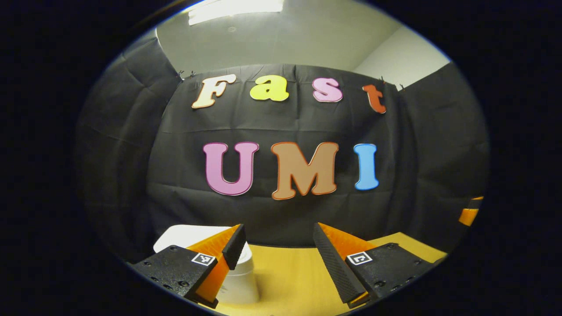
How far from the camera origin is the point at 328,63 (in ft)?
4.69

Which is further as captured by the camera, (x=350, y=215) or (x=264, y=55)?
(x=264, y=55)

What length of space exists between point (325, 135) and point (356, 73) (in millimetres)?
676

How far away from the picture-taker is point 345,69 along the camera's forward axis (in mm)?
1430

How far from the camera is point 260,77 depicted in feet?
2.41

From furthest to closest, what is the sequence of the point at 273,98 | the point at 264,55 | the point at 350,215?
the point at 264,55 > the point at 273,98 > the point at 350,215

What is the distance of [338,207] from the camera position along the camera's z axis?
2.036 feet

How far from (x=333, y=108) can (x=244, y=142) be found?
0.52m

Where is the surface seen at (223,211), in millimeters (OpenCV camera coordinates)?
(-299, 307, 629)

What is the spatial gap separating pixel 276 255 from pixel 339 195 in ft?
1.51

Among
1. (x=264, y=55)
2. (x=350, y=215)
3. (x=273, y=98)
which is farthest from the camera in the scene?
(x=264, y=55)

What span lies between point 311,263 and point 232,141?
0.77m

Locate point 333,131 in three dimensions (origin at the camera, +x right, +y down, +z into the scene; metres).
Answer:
(0.265, -0.163, 0.659)

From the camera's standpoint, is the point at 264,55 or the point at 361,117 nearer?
the point at 361,117

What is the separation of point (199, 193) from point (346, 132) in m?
0.86

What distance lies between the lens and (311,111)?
0.69 m

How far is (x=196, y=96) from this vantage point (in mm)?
711

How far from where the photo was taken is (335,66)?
1440mm

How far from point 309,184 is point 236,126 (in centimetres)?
50.0

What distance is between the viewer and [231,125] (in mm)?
682

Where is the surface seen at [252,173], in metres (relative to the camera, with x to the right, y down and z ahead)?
(-0.136, 0.075, 0.643)

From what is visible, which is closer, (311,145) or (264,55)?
(311,145)

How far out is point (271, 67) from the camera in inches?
29.73
